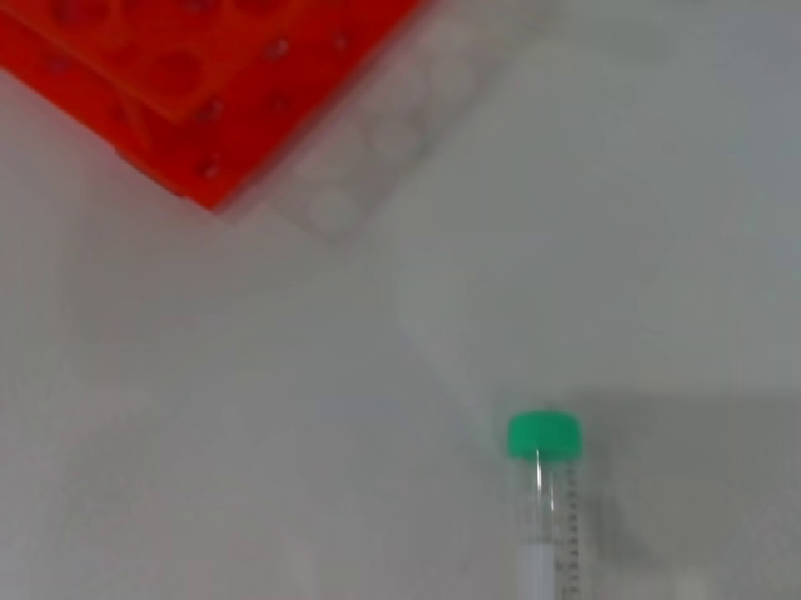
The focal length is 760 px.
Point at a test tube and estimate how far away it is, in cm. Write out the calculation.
Location: (548, 555)
Opposite edges: (516, 504), (575, 504)
Apparent span = 575 - 516 = 59 px
Physical span ≈ 2.0 cm
Distance from the camera = focal length · physical span / apparent span = 760 · 2.0 / 59 = 25.8 cm
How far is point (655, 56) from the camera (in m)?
0.335
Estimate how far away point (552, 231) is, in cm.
30.0
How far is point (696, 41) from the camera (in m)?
0.339
